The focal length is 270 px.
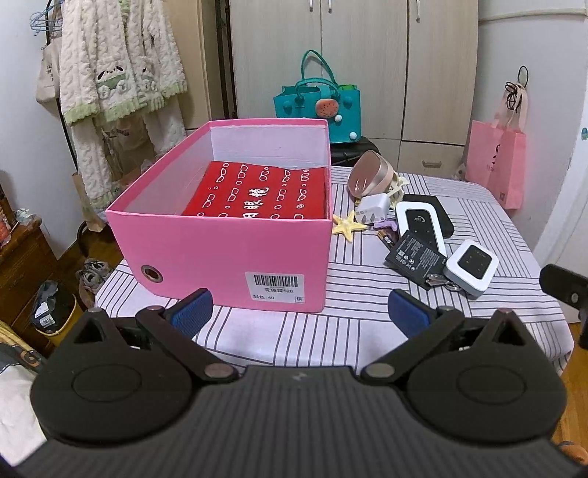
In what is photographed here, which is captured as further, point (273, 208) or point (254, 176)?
point (254, 176)

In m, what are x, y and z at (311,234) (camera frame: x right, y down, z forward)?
(0.010, 0.005, 0.202)

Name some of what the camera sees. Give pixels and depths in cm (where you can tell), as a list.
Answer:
- red case (257,195): 41.2 cm
- round rose-coloured mirror (368,173)
- pink box (221,254): 22.3 cm
- striped table (368,331): 24.2 cm
- white charger plug (373,207): 36.3 cm

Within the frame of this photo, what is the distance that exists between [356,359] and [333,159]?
2.716 feet

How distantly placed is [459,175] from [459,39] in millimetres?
652

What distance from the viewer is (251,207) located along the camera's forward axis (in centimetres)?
38.5

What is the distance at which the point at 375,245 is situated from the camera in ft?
1.14

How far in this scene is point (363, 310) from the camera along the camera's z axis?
0.867 feet

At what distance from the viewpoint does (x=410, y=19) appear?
31.85 inches

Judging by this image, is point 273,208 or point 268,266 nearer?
point 268,266

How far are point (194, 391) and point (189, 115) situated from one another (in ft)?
4.57

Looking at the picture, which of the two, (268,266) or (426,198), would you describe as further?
(426,198)

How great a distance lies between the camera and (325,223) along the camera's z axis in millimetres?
195

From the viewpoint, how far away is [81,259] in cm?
125.3

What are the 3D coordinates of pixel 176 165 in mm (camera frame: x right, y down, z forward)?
(-171, -88, 356)

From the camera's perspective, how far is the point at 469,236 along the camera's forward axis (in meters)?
0.35

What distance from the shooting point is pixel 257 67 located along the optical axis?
970mm

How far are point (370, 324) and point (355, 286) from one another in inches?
2.06
